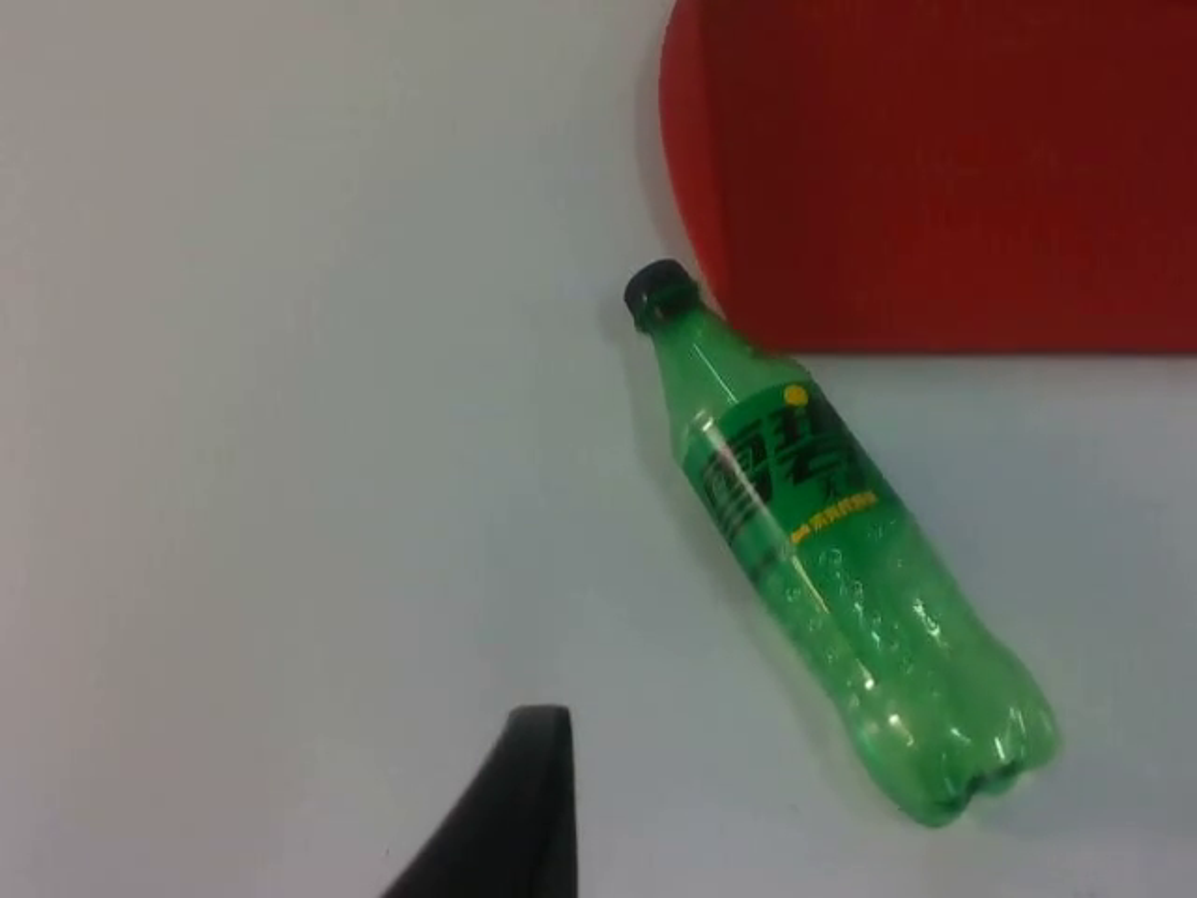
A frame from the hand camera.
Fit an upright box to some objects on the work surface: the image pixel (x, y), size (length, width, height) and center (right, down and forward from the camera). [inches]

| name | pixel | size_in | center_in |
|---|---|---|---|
| green plastic bottle | [939, 713] | [9.1, 2.3, 2.3] | [2.8, 1.0, 16.8] |

